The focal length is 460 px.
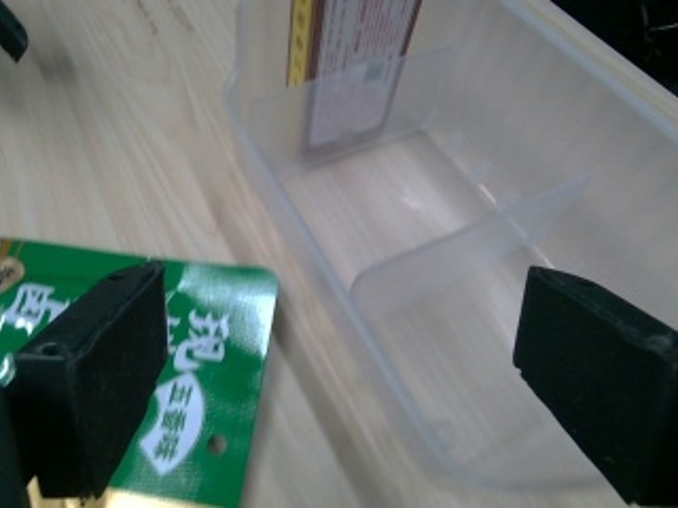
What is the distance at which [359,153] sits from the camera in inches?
11.54

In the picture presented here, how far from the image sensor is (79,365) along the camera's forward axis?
60 millimetres

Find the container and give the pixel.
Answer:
(484, 212)

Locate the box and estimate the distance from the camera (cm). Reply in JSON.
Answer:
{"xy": [357, 64], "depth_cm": 23.6}

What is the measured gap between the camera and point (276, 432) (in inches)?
7.82

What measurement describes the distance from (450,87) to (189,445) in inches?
9.58

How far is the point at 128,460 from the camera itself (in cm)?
17.5

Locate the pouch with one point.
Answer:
(60,307)

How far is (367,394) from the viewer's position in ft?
0.701

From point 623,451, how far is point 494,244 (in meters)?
0.165

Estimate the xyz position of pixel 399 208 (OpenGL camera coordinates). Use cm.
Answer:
(3.5, 2.7, -27.5)

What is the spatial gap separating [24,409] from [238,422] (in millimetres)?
137

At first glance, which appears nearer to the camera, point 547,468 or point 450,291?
point 547,468

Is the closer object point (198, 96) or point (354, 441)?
point (354, 441)

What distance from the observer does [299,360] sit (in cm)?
21.7

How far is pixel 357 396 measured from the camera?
213mm

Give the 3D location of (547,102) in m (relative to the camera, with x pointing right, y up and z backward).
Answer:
(0.103, 0.075, -0.238)

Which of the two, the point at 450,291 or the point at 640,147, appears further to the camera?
the point at 450,291

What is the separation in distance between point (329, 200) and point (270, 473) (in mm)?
149

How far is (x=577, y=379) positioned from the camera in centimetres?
8.4
